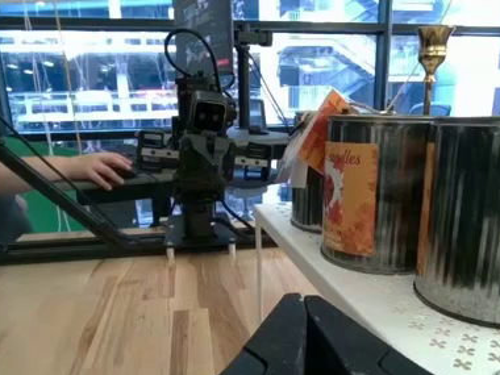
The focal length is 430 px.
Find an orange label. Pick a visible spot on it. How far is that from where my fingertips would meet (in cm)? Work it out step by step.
Where the fingertips would meet: pixel (310, 309), depth ≈ 10.9 cm
Orange label: pixel (353, 157), depth ≈ 24.5 cm
Forward = object depth - fingertip depth = 24.5 - 10.9 = 13.6 cm
Right of the fingertips ≈ 3.8 cm
Down from the fingertips ≈ -6.4 cm
Distance = √(forward² + right² + down²) = √(13.6² + 3.8² + (-6.4)²) = 15.5 cm
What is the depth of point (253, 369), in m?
0.067
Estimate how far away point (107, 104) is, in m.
3.357
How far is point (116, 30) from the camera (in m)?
3.219
